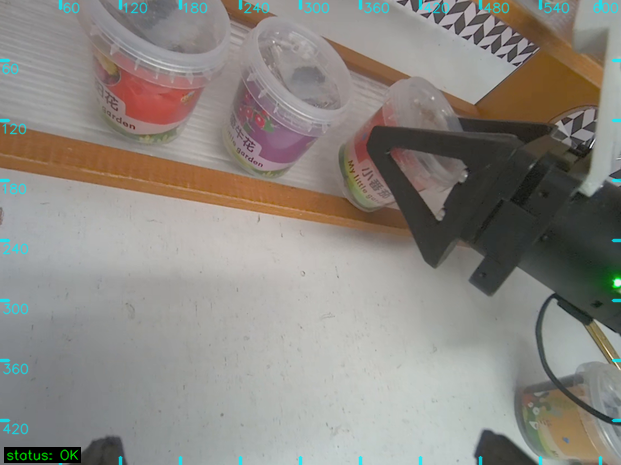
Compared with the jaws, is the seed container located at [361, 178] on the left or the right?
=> right
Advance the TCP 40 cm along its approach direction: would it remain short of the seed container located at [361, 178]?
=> No.
